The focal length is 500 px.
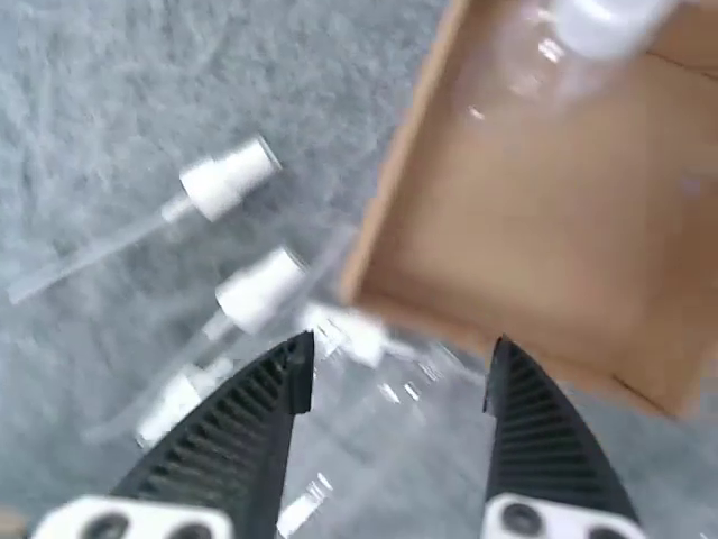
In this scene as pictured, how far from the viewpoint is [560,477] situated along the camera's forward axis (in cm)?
8.6

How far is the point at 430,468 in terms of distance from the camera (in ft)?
0.91

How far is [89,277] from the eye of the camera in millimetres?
279

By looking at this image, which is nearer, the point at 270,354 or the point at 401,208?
the point at 270,354

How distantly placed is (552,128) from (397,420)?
0.19 metres

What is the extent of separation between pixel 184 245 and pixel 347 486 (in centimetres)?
16.0

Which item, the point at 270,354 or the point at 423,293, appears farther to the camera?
the point at 423,293

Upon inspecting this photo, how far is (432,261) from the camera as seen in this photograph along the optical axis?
0.949ft

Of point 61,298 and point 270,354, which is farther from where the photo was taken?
point 61,298

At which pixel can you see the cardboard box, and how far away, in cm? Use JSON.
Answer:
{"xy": [539, 225], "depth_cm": 29.0}

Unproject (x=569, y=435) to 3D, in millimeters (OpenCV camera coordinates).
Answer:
(38, 31, 96)

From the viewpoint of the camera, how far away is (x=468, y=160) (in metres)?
0.29

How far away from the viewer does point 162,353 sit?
28.2 centimetres

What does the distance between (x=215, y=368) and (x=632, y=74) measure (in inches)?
11.28

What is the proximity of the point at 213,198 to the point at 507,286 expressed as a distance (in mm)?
170

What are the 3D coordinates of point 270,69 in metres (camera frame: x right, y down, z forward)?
(-0.052, -0.107, 0.270)

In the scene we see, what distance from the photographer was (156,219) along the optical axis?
27.6 cm

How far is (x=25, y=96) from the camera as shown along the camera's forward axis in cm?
27.5
